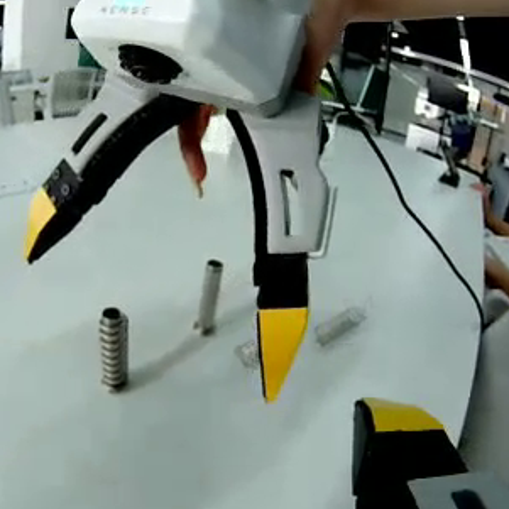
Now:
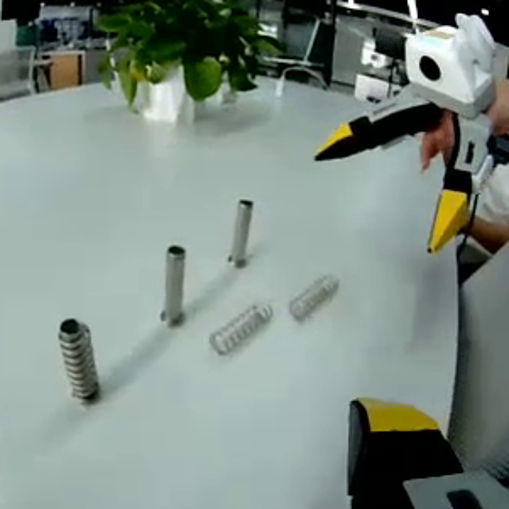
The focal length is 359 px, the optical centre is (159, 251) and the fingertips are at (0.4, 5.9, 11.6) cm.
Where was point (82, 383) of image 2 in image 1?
[114, 370]
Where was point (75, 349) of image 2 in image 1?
[113, 334]
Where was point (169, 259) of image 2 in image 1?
[208, 271]
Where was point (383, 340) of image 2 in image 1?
[401, 373]
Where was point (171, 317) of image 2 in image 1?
[204, 326]
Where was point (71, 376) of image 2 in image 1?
[105, 361]
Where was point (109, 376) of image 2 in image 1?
[139, 369]
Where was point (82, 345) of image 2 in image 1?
[120, 333]
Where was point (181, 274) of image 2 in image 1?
[217, 287]
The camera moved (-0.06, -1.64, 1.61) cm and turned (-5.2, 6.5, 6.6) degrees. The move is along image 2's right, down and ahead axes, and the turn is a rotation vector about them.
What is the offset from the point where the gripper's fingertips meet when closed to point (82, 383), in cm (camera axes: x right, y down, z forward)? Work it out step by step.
Match in image 1: (114, 370)
Lens distortion: small
Without the rotation = (114, 370) rotated by (5.2, -6.5, -6.6) degrees = (86, 343)
Disparity in y = 343 − 383 = -40 px
Pixels from centre = 343 − 251 = 92 px
Depth = (focal length × move down − pixels from centre × move ahead) ÷ disparity = (359 × (-1.64) − 92 × 1.61) ÷ (-40) = (-588.76 − 148.12) ÷ (-40) = -736.88 ÷ (-40) = 18.4 cm
Right of the camera ≈ -4.2 cm
Down from the camera ≈ 7.2 cm
From the fingertips = (right, down, depth) − fingertips = (-4.2, 7.2, 18.4) − (0.4, 5.9, 11.6) = (-4.6, 1.3, 6.8) cm
Would the fingertips close on that exact spot? no
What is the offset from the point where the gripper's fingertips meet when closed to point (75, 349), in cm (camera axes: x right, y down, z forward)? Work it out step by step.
Match in image 1: (113, 334)
Lens distortion: small
Without the rotation = (113, 334) rotated by (5.2, -6.5, -6.6) degrees = (80, 309)
Disparity in y = 309 − 349 = -40 px
Pixels from centre = 309 − 251 = 58 px
Depth = (focal length × move down − pixels from centre × move ahead) ÷ disparity = (359 × (-1.64) − 58 × 1.61) ÷ (-40) = (-588.76 − 93.38) ÷ (-40) = -682.14 ÷ (-40) = 17.1 cm
Right of the camera ≈ -4.2 cm
Down from the camera ≈ 4.9 cm
From the fingertips = (right, down, depth) − fingertips = (-4.2, 4.9, 17.1) − (0.4, 5.9, 11.6) = (-4.6, -1.0, 5.5) cm
Would the fingertips close on that exact spot? no
